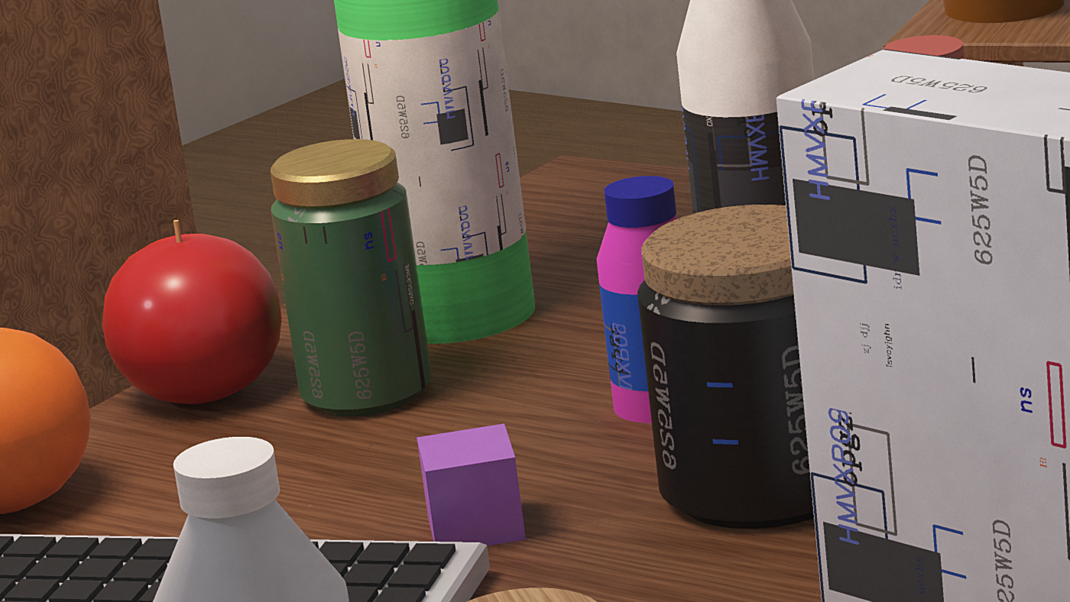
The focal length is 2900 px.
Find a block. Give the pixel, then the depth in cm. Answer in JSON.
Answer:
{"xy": [471, 486], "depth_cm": 114.9}

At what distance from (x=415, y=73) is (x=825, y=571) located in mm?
372

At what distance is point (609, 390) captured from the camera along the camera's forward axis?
129.8cm

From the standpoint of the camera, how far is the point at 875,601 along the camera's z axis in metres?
1.052

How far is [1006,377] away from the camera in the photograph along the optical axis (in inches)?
38.35

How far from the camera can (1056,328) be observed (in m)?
0.952

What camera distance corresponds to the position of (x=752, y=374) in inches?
43.89

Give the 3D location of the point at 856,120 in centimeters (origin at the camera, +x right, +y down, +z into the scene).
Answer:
(10.9, -6.1, 98.3)

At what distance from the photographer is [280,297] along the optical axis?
3993mm

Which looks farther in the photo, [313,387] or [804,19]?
[804,19]

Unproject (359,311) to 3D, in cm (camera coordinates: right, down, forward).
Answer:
(-7.7, 0.5, 128.0)

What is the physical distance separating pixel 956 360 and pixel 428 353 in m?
0.383

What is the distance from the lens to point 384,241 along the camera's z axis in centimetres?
127.5

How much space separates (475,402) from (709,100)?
17.2 cm

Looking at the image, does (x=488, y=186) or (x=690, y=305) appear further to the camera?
(x=488, y=186)

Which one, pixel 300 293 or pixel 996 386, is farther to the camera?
pixel 300 293

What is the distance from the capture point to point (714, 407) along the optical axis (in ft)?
3.685

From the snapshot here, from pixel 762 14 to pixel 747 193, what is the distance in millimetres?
80
